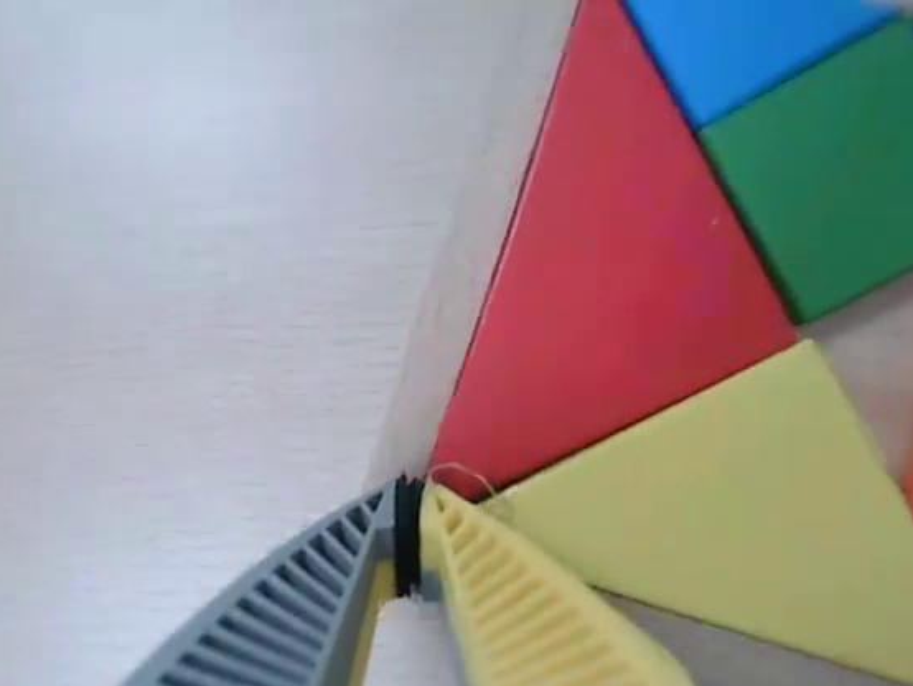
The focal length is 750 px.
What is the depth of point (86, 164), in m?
0.16
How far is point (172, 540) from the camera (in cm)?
15.8
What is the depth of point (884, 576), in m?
0.13
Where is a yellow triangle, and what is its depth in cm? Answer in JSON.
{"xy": [729, 528], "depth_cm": 13.1}
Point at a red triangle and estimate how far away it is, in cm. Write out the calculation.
Pixel: (613, 297)
Edge pixels: (510, 227), (786, 318)
Size in pixels = sqrt((786 - 510)^2 + (318 - 227)^2) = 291 px
Physical size ≈ 5.3 cm
Depth = focal length * physical size / size in pixels = 750 * 5.3 / 291 = 13.7 cm
